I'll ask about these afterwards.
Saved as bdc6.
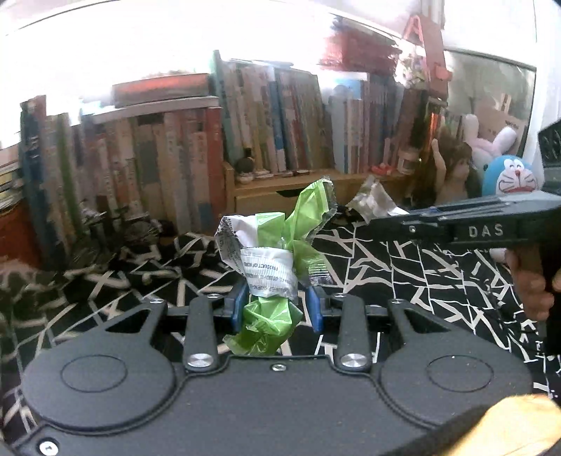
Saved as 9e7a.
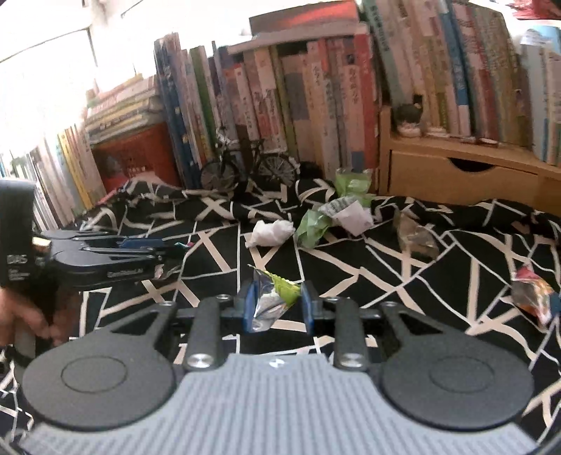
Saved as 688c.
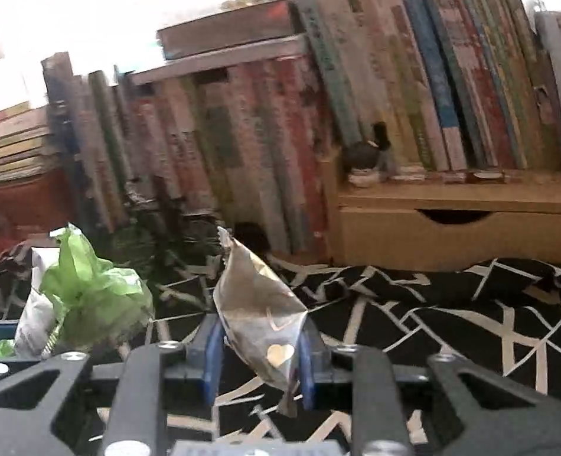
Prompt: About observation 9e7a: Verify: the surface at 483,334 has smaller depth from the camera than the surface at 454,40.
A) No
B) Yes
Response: B

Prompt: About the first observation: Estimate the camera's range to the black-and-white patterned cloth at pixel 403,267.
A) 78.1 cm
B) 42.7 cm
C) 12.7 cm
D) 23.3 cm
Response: B

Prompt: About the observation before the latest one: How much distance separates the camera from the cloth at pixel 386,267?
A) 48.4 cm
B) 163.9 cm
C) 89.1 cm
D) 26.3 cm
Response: D

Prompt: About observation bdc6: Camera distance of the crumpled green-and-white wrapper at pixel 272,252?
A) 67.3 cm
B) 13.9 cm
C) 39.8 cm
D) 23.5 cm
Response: B

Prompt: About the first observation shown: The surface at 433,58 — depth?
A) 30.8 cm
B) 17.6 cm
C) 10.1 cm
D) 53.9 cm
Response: D

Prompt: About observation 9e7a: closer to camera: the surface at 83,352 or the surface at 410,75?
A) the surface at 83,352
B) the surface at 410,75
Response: A

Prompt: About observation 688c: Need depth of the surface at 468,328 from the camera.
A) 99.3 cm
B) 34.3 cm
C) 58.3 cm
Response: B

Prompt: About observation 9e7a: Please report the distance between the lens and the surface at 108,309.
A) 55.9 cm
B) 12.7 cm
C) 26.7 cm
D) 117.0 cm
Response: C

